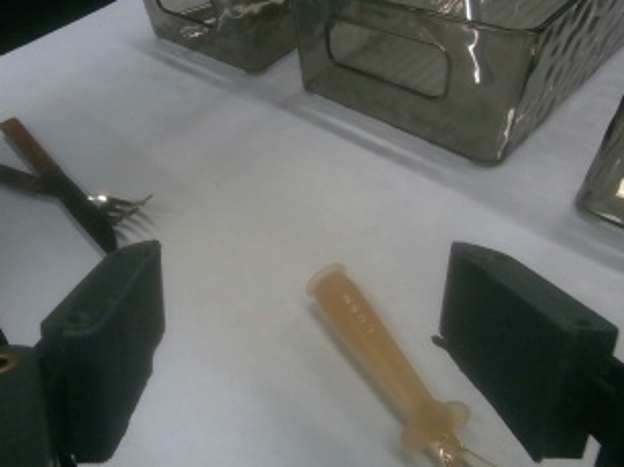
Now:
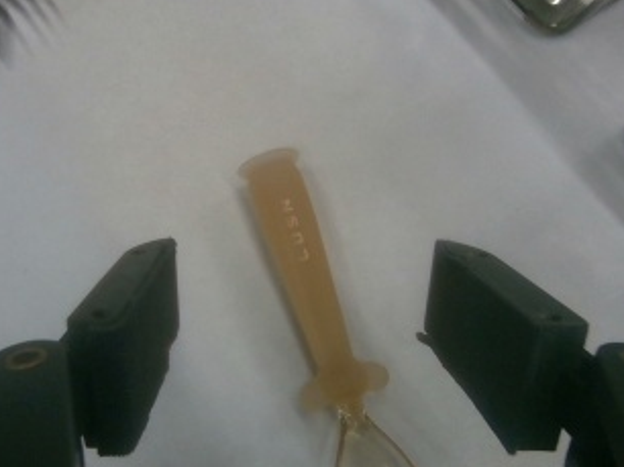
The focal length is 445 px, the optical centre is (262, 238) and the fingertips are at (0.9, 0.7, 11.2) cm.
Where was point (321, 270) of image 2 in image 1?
[386, 337]
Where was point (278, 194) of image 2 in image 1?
[339, 294]
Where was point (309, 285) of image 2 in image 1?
[381, 351]
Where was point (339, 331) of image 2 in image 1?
[415, 381]
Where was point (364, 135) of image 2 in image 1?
[388, 251]
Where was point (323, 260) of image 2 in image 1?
[385, 332]
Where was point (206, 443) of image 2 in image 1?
out of view
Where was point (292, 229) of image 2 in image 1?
[356, 313]
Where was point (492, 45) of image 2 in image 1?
[455, 181]
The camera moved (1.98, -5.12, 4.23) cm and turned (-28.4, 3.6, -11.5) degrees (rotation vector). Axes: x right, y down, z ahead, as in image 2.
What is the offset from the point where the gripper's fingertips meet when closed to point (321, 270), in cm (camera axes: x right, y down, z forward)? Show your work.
Same point in image 1: (386, 337)
Lens distortion: small
Corrected for the turn = (386, 337) rotated by (28.4, -3.6, 11.5) degrees = (357, 133)
Shift in y = 133 - 270 = -137 px
Pixels from centre = 133 - 238 = -105 px
Depth = (focal length * move down - pixels from centre * move ahead) / shift = (445 * (-5.12) - (-105) * 4.23) / (-137) = (-2278.4 - (-444.15)) / (-137) = -1834.25 / (-137) = 13.4 cm
Right of the camera = (x - centre x) * depth / focal length = (321 - 262) * 13.4 / 445 = 1.8 cm
Down from the camera = (y - centre y) * depth / focal length = (270 - 238) * 13.4 / 445 = 1.0 cm
Offset = (right, down, depth) - fingertips = (1.8, 1.0, 13.4) - (0.9, 0.7, 11.2) = (0.9, 0.3, 2.2) cm
Between the fingers? no
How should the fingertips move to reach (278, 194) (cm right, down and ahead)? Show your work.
Same point in image 1: (339, 294)
Lens distortion: small
Corrected for the turn = (339, 294) rotated by (28.4, -3.6, 11.5) degrees = (323, 80)
Shift in y = 80 - 194 = -114 px
Pixels from centre = 80 - 238 = -158 px
Depth = (focal length * move down - pixels from centre * move ahead) / shift = (445 * (-5.12) - (-158) * 4.23) / (-114) = (-2278.4 - (-668.34)) / (-114) = -1610.06 / (-114) = 14.1 cm
Right of the camera = (x - centre x) * depth / focal length = (278 - 262) * 14.1 / 445 = 0.5 cm
Down from the camera = (y - centre y) * depth / focal length = (194 - 238) * 14.1 / 445 = -1.4 cm
Offset = (right, down, depth) - fingertips = (0.5, -1.4, 14.1) - (0.9, 0.7, 11.2) = (-0.4, -2.1, 2.9) cm
Between the fingers? no
